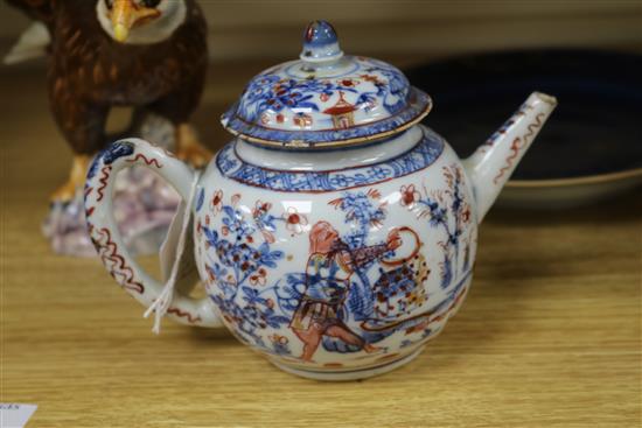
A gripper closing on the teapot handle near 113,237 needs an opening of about 4.2 centimeters.
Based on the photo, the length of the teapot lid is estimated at 7.8 centimeters.
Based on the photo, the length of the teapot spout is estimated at 5.9 centimeters.
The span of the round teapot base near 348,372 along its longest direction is 6.1 centimeters.
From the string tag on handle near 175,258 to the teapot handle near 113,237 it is 3.1 centimeters.
